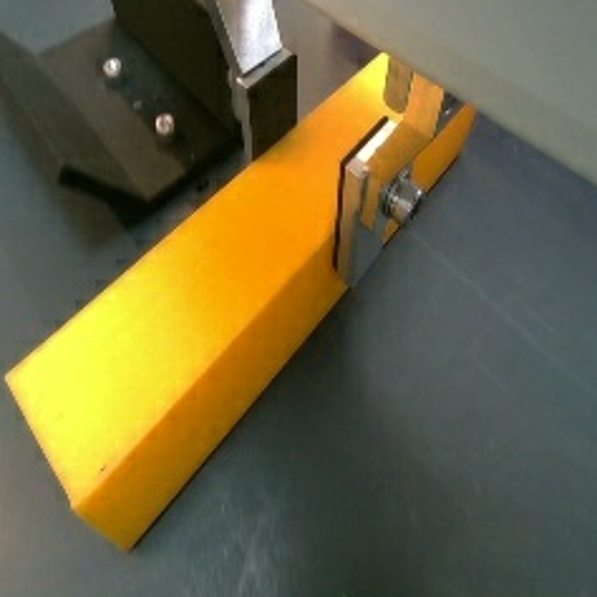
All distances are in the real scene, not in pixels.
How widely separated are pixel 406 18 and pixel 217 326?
72mm

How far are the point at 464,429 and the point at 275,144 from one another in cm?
10.3

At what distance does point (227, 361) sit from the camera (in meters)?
0.109

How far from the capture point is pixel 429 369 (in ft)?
0.492

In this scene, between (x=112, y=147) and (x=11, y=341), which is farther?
(x=112, y=147)

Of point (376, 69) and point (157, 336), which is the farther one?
point (376, 69)

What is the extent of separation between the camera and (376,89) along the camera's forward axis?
0.159m

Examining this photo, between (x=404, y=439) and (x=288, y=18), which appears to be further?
(x=288, y=18)

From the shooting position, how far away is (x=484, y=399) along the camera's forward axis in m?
0.145

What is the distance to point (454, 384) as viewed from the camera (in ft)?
0.485

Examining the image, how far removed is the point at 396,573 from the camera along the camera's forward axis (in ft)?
0.392

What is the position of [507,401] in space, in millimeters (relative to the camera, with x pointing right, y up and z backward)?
(77, -29, -145)

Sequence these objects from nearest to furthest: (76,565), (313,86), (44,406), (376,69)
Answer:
(44,406)
(76,565)
(376,69)
(313,86)

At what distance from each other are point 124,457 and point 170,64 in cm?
17.3

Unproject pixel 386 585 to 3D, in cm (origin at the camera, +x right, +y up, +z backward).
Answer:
(2.7, -6.5, -11.8)

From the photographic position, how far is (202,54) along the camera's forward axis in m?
0.183

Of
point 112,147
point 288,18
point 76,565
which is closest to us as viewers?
point 76,565

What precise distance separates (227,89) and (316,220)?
0.279ft

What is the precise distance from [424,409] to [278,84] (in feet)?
0.329

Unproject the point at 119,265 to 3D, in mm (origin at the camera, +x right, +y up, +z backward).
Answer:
(-77, 11, -166)

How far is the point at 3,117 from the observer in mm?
207

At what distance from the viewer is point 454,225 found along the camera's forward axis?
0.183 m

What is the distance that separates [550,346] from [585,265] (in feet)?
0.137
